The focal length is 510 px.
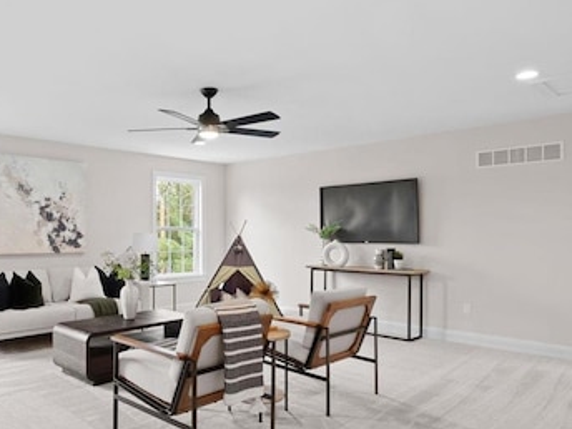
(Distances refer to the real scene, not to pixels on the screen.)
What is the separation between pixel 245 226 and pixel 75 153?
114 inches

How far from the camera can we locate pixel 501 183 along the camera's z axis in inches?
230

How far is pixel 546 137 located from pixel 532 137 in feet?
0.41

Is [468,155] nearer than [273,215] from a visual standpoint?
Yes

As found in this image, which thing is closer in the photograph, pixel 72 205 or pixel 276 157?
pixel 72 205

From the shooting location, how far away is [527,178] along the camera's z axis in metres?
5.67

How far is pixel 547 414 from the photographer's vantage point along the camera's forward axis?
12.2 ft

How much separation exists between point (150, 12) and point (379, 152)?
14.7ft

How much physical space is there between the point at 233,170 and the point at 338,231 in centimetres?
231

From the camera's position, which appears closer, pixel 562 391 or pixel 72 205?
pixel 562 391

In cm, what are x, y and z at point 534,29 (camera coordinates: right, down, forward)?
(143, -108, 319)

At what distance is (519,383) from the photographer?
4.46 m

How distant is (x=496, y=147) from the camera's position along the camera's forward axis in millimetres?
5870

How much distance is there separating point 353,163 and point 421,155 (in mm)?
949

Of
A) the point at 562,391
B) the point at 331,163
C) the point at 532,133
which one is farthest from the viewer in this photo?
the point at 331,163

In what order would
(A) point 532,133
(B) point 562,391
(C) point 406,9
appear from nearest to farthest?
(C) point 406,9, (B) point 562,391, (A) point 532,133

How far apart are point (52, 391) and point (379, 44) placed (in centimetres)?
353

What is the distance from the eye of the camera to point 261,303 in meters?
3.20

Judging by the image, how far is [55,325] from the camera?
478 centimetres

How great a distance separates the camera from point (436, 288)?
6238 millimetres

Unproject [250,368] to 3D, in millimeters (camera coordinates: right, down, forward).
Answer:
(-215, 887, 2880)

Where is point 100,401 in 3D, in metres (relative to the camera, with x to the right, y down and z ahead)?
(-1.40, 1.41, 3.62)

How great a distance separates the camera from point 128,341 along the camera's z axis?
117 inches
